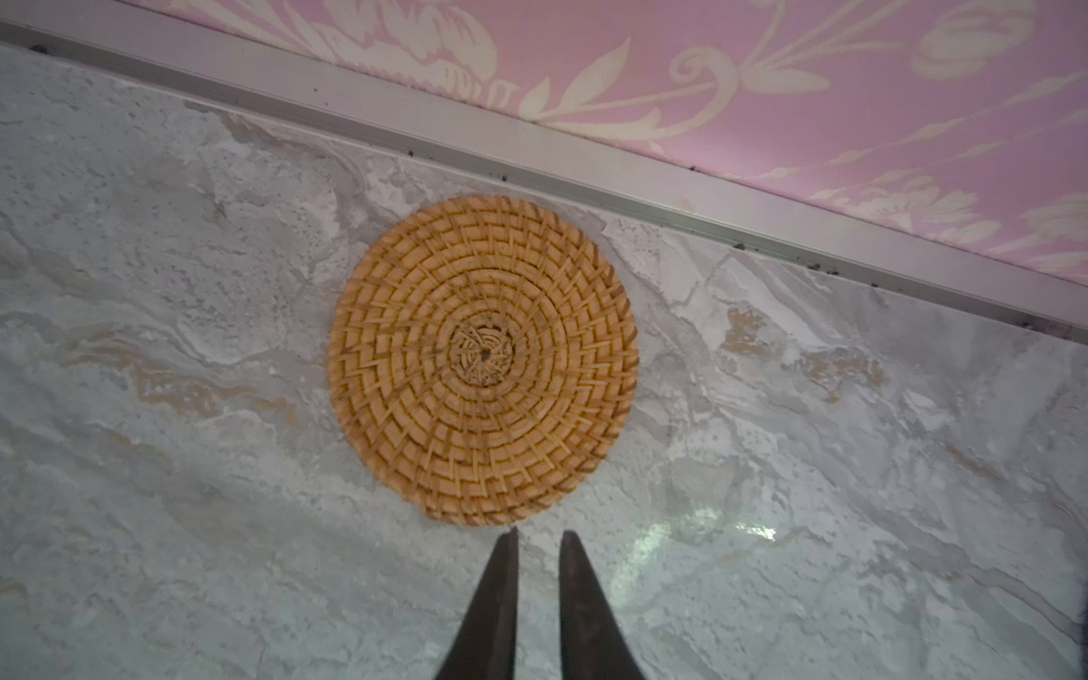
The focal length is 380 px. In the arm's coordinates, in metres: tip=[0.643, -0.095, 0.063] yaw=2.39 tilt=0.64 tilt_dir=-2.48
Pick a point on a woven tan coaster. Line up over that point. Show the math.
Woven tan coaster: pixel (483, 359)
Where the gripper would land: (524, 514)
Gap right in the image ≈ -0.015 m
Gap up in the image ≈ 0.049 m
Image right, in the arm's axes = (cos(yaw), sin(yaw)) = (cos(2.39), sin(2.39)) = (-0.731, 0.683)
Image up, in the arm's axes = (-sin(yaw), cos(yaw)) = (-0.683, -0.731)
Move = gap right · image right + gap up · image up = -0.015 · (-0.731, 0.683) + 0.049 · (-0.683, -0.731) = (-0.023, -0.046) m
Goal = tip + move = (0.643, -0.095) + (-0.023, -0.046) = (0.620, -0.141) m
Length of the move = √((-0.023)² + (-0.046)²) = 0.051 m
Already lined up (within 0.02 m)? 0.051 ≥ 0.02, so no
